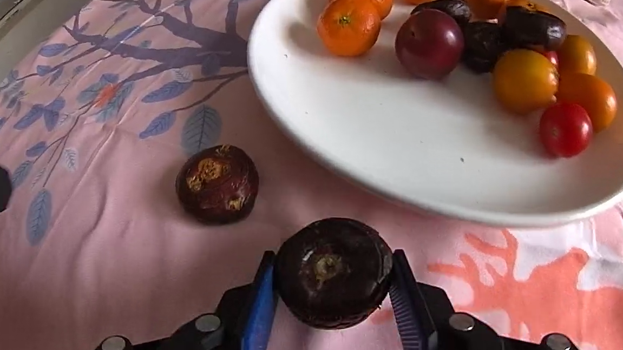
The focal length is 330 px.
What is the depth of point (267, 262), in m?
0.110
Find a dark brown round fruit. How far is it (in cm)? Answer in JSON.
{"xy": [334, 278], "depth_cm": 10.2}
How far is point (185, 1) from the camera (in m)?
0.292
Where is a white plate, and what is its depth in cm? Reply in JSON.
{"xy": [395, 146], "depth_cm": 16.1}
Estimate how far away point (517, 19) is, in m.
0.153
